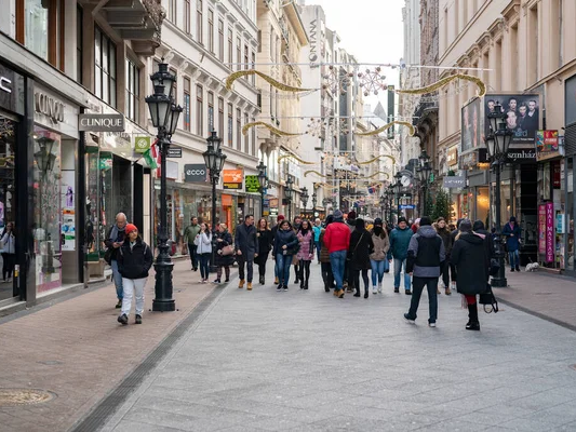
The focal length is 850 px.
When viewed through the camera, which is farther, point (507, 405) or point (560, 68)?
point (560, 68)

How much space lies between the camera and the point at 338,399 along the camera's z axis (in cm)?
763

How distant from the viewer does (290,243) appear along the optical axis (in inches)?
813

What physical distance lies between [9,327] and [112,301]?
443cm

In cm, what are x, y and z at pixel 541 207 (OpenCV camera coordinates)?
(841, -27, 2804)

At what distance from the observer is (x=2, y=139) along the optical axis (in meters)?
14.2

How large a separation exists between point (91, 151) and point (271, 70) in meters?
40.3

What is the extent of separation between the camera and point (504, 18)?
1306 inches

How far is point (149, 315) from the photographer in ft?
47.5

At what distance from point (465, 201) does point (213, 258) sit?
1971 centimetres

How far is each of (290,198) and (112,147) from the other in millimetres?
35606

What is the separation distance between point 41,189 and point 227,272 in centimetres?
687

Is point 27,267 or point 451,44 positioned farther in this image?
point 451,44

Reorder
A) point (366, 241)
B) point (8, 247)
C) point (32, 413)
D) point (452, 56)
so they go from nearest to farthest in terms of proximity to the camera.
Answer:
point (32, 413) → point (8, 247) → point (366, 241) → point (452, 56)

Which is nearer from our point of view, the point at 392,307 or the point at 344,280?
the point at 392,307

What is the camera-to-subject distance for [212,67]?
41.6 meters

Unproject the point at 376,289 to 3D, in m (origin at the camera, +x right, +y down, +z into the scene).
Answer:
(2.09, 1.74, 20.00)

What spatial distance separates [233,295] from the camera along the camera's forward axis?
1891cm

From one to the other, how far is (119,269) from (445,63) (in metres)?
37.5

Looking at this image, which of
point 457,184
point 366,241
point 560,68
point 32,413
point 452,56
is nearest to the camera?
point 32,413

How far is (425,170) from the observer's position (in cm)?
3626

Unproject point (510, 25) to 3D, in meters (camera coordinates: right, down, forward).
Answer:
(8.50, -7.28, 32.37)

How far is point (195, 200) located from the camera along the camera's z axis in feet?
128
